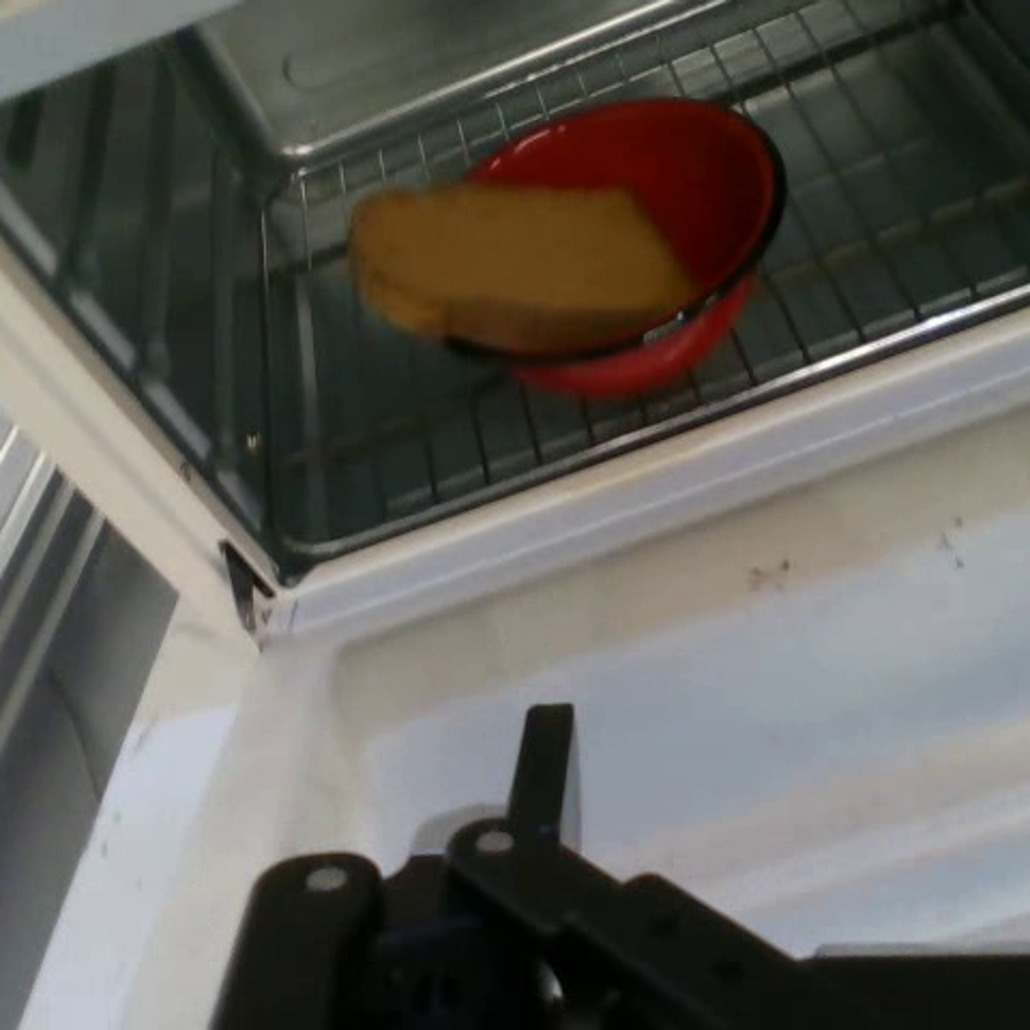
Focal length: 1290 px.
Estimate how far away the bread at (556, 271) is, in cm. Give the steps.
Real span ≈ 13.3 cm
Edges: (354, 264), (688, 276)
Span in pixels = √((688 − 354)² + (276 − 264)²) = 334 px
Distance = focal length × real span / span in pixels = 1290 × 13.3 / 334 = 51.4 cm
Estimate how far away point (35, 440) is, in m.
0.449
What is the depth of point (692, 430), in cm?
52.9
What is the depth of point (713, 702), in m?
0.499
